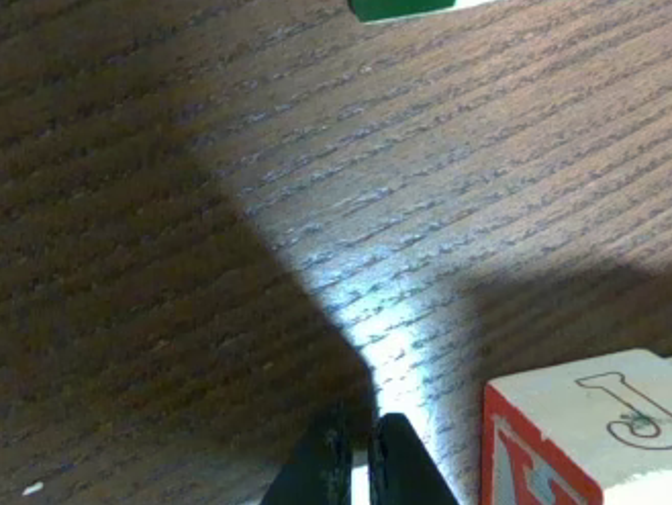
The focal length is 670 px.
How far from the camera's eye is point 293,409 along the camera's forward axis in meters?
0.095

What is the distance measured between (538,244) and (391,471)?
0.043 meters

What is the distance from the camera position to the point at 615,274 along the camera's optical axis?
0.347ft

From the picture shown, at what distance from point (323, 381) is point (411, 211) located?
0.089ft

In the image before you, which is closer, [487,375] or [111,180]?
[111,180]

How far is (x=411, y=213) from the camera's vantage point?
9.2 centimetres

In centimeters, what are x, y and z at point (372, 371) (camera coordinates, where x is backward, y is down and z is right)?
(-9.7, 1.7, 0.5)

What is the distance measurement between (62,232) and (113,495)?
0.120 feet

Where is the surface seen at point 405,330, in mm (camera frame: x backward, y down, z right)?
(-97, 11, 10)

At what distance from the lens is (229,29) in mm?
79

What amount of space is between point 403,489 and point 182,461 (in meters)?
0.035

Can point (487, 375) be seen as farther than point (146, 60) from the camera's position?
Yes

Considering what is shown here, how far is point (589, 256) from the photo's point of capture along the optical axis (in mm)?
103

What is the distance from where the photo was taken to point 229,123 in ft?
0.270

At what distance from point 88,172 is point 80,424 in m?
0.032

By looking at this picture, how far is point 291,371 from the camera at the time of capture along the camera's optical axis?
3.68 inches

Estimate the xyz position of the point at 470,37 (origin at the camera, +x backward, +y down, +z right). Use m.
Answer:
(-0.088, -0.029, 0.018)

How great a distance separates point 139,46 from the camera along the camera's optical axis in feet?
0.252

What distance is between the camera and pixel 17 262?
3.14 inches

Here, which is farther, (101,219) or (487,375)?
(487,375)

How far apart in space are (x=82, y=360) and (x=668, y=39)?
0.095 meters
